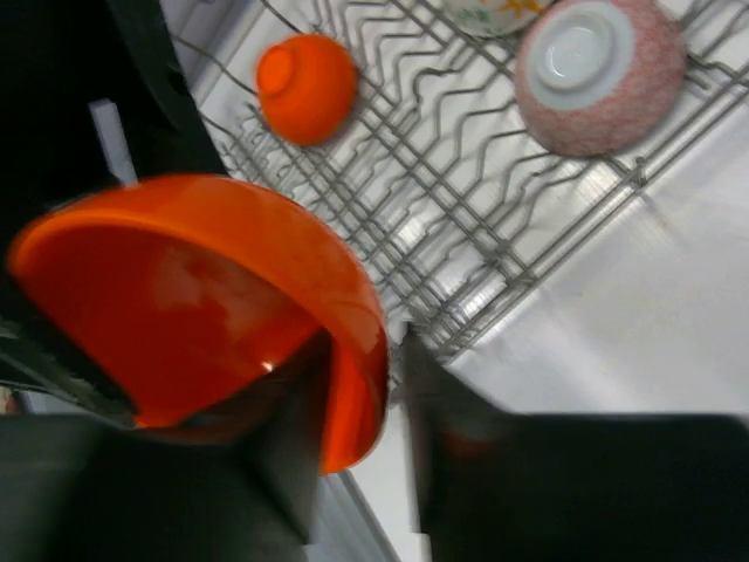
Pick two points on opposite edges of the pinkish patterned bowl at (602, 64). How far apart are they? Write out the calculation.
Actual size ~ 10.8 cm
Edge pixels: (515, 78), (682, 78)
Size in pixels = 682 - 515 = 167 px
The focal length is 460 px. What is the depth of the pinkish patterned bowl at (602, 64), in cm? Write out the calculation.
Depth = focal length * actual size / size in pixels = 460 * 10.8 / 167 = 29.7 cm
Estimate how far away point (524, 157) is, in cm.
37.7
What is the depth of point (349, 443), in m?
0.146
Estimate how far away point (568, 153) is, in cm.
35.1
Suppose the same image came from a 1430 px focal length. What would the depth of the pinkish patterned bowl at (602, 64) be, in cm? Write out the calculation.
Depth = focal length * actual size / size in pixels = 1430 * 10.8 / 167 = 92.5 cm
